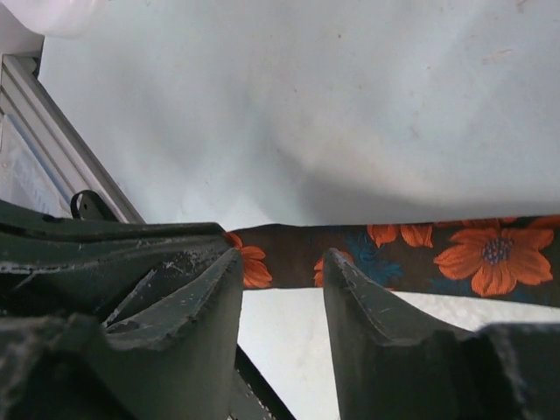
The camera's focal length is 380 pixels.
Checking: how far is pixel (346,273) from my camera right now?
A: 5.9 centimetres
B: 11.0 centimetres
C: 3.2 centimetres
B
Which sits closer to the camera, pixel (328,257) or pixel (255,91), in this frame?
A: pixel (255,91)
B: pixel (328,257)
B
Determine whether pixel (365,395) is positioned farther from the camera than pixel (13,276).
A: Yes
B: No
B
Please tell me the depth of pixel (175,323) as seen from the camera.
A: 5.5 centimetres
B: 11.0 centimetres
C: 3.9 centimetres
D: 7.8 centimetres
D
Straight-line distance, pixel (175,323) to pixel (328,257)?
A: 3.1 centimetres
B: 6.6 centimetres
B
